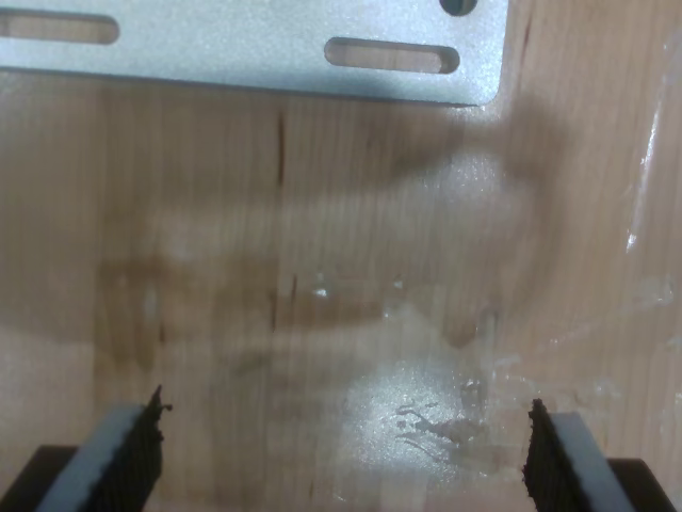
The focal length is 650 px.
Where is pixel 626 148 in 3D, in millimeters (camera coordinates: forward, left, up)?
(157, -66, 25)

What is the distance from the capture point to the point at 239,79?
14.1 centimetres

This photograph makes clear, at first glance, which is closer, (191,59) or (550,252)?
(191,59)

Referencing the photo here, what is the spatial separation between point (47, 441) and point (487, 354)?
109 mm

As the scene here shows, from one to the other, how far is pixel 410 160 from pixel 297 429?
7.2 cm

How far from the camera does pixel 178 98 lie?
0.142 meters

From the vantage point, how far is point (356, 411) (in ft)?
0.536

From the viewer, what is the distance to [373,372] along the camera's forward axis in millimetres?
162

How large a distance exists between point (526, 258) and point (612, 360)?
0.036 metres

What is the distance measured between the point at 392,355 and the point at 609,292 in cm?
5.7

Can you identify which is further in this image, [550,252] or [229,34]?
[550,252]

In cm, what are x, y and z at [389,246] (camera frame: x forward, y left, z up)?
(15.6, -1.0, 0.2)

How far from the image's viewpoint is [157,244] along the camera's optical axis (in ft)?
0.489

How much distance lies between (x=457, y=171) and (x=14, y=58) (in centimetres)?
9.9

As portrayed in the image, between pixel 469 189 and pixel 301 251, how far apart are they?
4.3 cm

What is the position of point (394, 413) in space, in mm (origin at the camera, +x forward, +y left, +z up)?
(165, -12, -40)

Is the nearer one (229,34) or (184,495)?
(229,34)

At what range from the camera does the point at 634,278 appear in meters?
0.164

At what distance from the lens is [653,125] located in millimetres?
157

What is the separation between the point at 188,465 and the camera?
16.2 cm

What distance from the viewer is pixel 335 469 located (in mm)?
166
